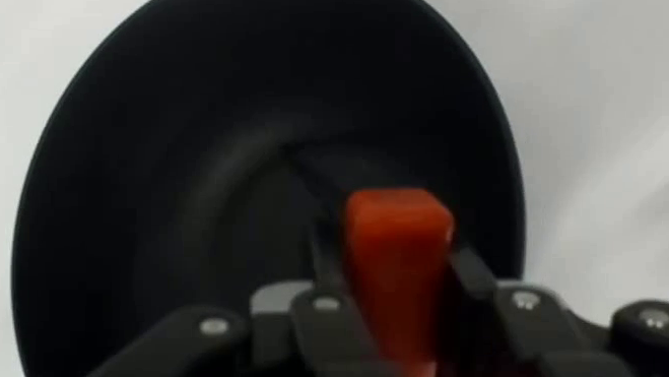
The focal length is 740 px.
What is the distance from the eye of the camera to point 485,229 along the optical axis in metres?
0.24

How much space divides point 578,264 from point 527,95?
0.07 metres

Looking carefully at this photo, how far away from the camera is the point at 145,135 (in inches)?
11.23

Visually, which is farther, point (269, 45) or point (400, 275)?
point (269, 45)

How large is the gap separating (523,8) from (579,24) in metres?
0.02

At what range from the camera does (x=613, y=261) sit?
274 millimetres

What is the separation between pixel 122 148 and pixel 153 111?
1.9cm

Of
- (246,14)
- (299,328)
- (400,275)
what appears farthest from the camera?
(246,14)

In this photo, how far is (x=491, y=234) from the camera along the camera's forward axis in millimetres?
235

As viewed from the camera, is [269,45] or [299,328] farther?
[269,45]

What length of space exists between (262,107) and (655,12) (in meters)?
0.14

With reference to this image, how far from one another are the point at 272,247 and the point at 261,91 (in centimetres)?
6.3

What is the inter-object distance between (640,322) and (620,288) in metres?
0.16

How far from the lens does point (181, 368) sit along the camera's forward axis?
10.6 cm

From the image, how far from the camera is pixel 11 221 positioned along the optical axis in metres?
0.36

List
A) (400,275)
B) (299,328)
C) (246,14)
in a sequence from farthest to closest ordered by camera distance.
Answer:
(246,14), (400,275), (299,328)

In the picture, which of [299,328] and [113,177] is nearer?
[299,328]

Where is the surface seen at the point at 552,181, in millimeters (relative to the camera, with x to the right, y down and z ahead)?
(79, -2, 282)

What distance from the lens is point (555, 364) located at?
0.10 metres

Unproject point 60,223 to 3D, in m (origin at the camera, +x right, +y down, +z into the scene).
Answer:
(-0.105, 0.013, 0.277)

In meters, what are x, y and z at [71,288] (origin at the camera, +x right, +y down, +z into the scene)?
(-0.103, 0.039, 0.283)

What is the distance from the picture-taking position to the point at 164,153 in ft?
0.96

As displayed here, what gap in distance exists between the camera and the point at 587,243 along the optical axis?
27.8 centimetres
